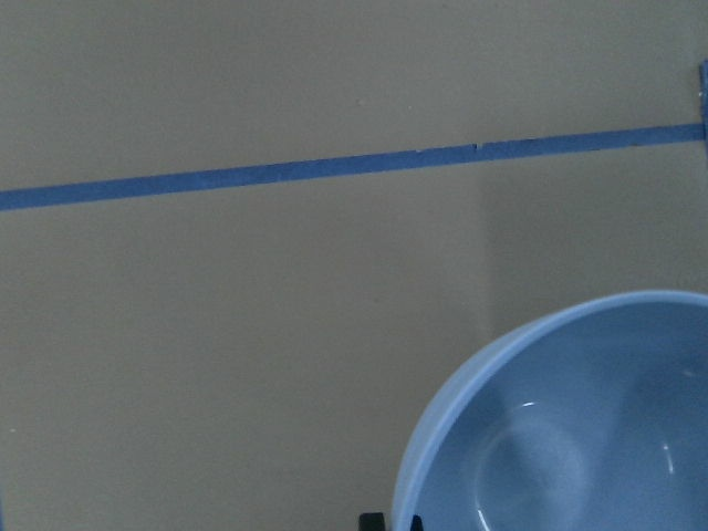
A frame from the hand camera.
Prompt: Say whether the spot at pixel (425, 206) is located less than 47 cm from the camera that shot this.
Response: Yes

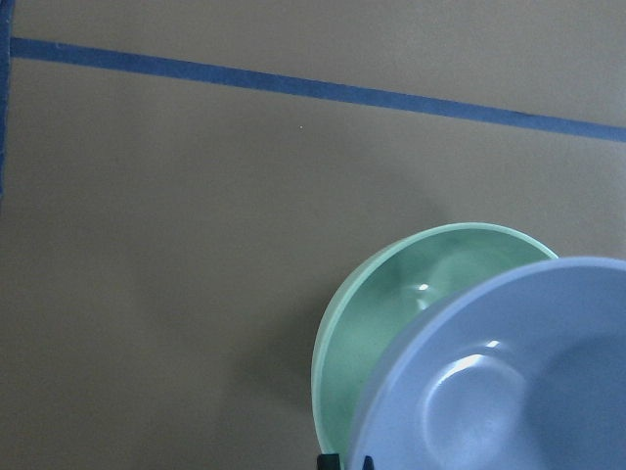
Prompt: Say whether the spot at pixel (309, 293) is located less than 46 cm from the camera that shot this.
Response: Yes

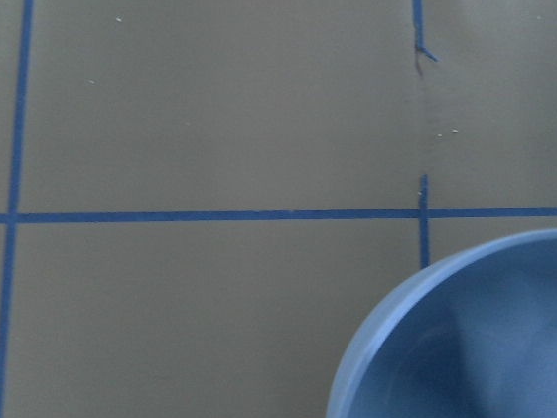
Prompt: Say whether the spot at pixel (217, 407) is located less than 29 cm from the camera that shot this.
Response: No

